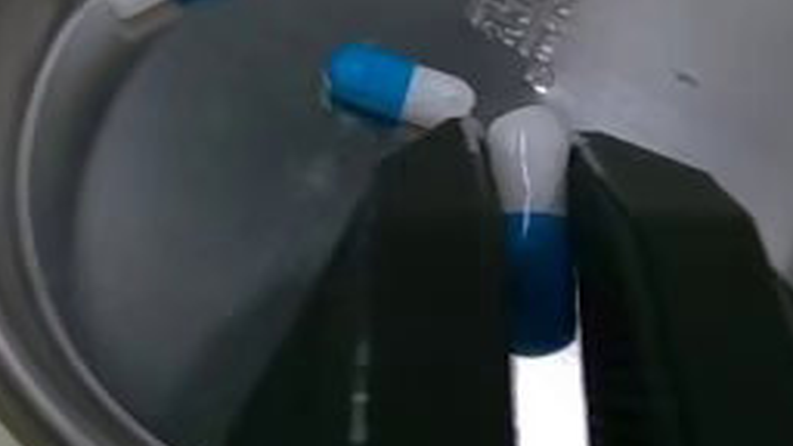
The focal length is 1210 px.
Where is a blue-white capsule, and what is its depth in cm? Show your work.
Location: (531, 137)
Opposite edges: (526, 110), (537, 354)
Size in the image = sqrt((537 - 526)^2 + (354 - 110)^2) = 244 px
Physical size ≈ 2.0 cm
Depth = focal length * physical size / size in the image = 1210 * 2.0 / 244 = 9.9 cm
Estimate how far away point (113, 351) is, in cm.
13.9
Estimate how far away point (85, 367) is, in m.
0.14
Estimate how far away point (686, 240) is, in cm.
7.7
